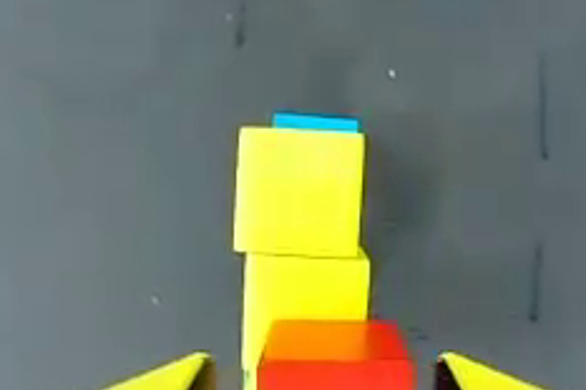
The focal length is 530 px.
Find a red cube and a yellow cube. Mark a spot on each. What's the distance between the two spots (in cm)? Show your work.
Red cube: at (335, 383), depth ~ 9.2 cm
Yellow cube: at (295, 174), depth ~ 12.6 cm
Offset in the image plane ~ 3.9 cm
Depth offset = 12.6 - 9.2 = 3.4 cm
Straight-line distance = sqrt(offset in the image plane**2 + depth offset**2) = sqrt(3.9**2 + 3.4**2) = 5.2 cm
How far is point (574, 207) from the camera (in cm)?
21.8
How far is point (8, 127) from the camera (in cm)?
21.2
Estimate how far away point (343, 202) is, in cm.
12.7
